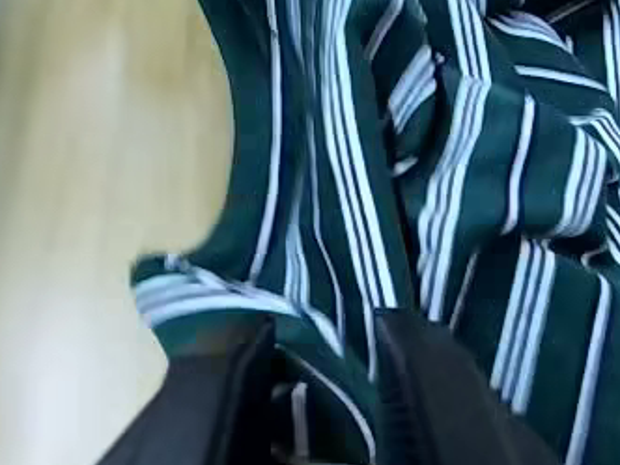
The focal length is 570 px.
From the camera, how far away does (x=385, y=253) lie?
0.126 metres

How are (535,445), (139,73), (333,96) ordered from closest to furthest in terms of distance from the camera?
(535,445) < (333,96) < (139,73)

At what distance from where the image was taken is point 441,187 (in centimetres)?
14.2

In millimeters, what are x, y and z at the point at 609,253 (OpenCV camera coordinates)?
(76, 5, 139)

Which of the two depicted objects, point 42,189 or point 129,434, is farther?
point 42,189

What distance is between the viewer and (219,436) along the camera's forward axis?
0.220 ft

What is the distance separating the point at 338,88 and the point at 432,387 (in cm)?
9.9

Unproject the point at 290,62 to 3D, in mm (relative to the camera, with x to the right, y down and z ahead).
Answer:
(-6, -53, 180)

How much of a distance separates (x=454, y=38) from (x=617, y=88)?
59 millimetres

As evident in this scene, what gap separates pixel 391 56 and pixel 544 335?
90mm

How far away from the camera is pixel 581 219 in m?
0.136

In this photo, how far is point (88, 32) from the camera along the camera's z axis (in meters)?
0.226

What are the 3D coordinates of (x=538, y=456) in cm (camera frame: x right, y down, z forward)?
(2.6, 2.6, 6.3)

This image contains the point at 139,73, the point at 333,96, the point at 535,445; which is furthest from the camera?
the point at 139,73

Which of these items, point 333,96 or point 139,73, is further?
point 139,73

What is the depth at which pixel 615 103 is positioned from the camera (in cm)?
18.2

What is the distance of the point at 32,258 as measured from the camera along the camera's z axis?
0.178 metres

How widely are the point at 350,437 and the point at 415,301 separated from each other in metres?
0.037

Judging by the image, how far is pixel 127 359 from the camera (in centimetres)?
15.9

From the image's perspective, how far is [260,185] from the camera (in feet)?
0.540

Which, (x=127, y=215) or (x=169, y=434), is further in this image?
(x=127, y=215)

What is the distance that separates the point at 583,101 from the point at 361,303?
11.2 cm
